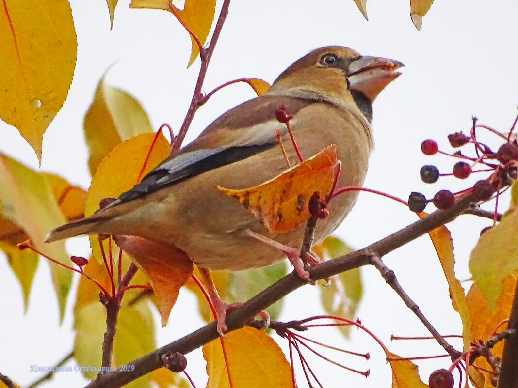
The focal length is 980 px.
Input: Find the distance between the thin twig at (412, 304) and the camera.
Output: Roughly 34.4cm from the viewpoint.
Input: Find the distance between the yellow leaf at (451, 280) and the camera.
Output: Roughly 36.6cm from the viewpoint.
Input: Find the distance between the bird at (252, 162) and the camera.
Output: Roughly 46.3cm from the viewpoint.
